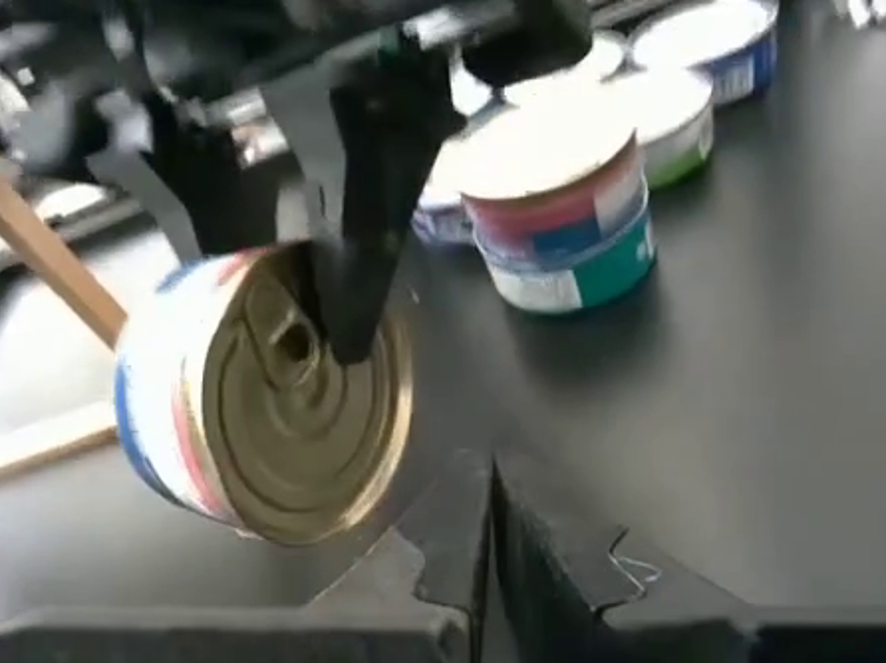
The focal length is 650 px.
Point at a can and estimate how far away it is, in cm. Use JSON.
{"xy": [263, 429], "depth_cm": 16.4}
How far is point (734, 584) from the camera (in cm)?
20.0
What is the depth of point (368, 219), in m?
0.175
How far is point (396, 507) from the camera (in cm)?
26.9
